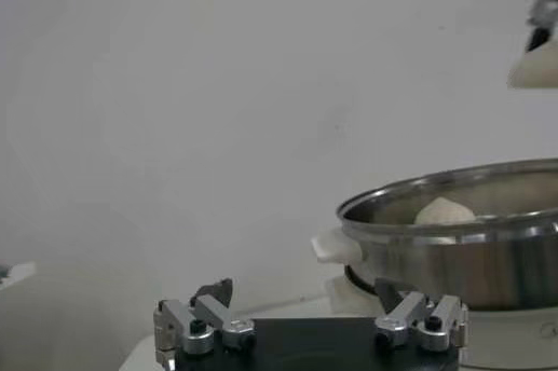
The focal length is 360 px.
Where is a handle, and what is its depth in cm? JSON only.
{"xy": [337, 248], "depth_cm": 36.4}
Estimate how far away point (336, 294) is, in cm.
39.5
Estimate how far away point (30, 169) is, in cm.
67.3
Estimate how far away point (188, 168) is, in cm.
68.1
